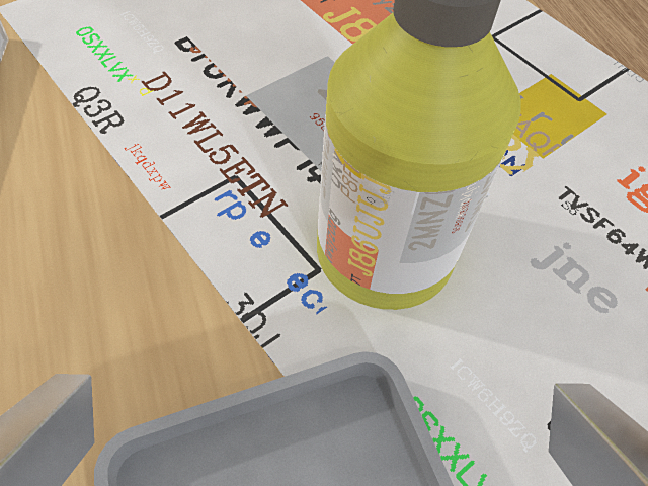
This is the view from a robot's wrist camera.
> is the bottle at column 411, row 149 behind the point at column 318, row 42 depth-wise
No.
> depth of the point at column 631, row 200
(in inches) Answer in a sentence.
The point at column 631, row 200 is at a depth of 12.2 in.
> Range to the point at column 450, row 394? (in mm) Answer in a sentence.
The point at column 450, row 394 sits 249 mm from the camera.
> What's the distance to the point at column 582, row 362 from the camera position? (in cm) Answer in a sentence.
The range from the camera to the point at column 582, row 362 is 26.0 cm.
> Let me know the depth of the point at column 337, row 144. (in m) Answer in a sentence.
Relative to the camera, the point at column 337, row 144 sits at a depth of 0.205 m.
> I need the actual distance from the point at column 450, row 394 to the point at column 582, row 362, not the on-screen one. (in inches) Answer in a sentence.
Between the point at column 450, row 394 and the point at column 582, row 362, the distance is 2.4 in.
